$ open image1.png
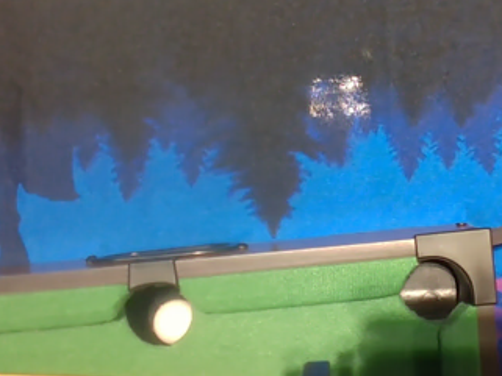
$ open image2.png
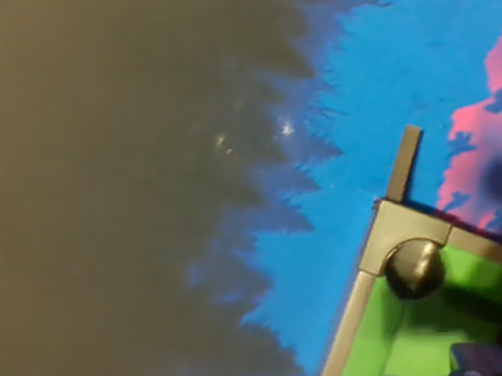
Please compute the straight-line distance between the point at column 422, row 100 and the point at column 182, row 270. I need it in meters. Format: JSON {"value_m": 0.179}
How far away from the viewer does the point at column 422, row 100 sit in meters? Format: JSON {"value_m": 0.418}
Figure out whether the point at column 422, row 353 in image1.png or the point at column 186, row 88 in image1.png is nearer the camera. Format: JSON {"value": "point at column 422, row 353 in image1.png"}
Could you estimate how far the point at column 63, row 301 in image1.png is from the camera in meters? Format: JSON {"value_m": 0.381}
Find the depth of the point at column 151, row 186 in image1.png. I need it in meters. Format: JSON {"value_m": 0.439}
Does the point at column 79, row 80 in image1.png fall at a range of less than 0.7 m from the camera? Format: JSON {"value": true}
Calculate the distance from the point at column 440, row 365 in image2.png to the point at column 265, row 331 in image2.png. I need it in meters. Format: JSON {"value_m": 0.113}
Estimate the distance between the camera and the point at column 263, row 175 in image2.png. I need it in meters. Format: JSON {"value_m": 0.432}
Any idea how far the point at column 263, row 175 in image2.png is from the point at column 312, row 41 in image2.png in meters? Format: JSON {"value_m": 0.086}
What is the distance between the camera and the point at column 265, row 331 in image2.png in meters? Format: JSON {"value_m": 0.434}
